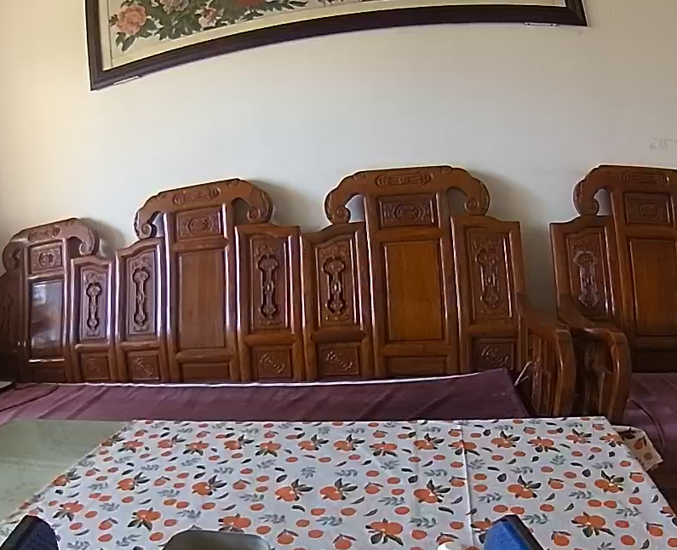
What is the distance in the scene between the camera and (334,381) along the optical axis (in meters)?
1.574

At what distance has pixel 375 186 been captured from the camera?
1676 mm

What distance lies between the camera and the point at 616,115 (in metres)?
1.548

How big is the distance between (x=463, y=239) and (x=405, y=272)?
0.213m

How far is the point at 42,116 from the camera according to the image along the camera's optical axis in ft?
6.259

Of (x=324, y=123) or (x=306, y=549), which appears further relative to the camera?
(x=324, y=123)

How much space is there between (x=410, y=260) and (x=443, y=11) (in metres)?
0.870

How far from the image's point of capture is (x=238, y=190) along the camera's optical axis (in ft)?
5.775

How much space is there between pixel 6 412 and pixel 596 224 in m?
2.044

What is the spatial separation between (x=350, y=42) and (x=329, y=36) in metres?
0.074

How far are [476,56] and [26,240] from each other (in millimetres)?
1873

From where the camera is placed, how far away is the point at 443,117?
5.460 feet

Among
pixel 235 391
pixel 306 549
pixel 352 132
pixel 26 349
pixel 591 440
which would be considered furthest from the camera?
pixel 26 349

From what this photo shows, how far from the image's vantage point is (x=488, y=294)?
158.5 cm

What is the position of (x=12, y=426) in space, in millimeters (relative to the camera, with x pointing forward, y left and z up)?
(1056, 790, -342)

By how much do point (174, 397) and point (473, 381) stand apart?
2.968ft

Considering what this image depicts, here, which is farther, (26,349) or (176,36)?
(26,349)

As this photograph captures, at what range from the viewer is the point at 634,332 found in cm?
147.5

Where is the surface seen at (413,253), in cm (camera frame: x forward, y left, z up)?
(164.6, -23.5, 7.2)

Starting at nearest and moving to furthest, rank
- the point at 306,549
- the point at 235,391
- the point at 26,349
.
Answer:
the point at 306,549 < the point at 235,391 < the point at 26,349

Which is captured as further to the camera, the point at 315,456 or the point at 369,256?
the point at 369,256

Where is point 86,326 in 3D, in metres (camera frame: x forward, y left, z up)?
(1.846, 0.963, -0.173)

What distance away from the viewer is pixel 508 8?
1561 millimetres
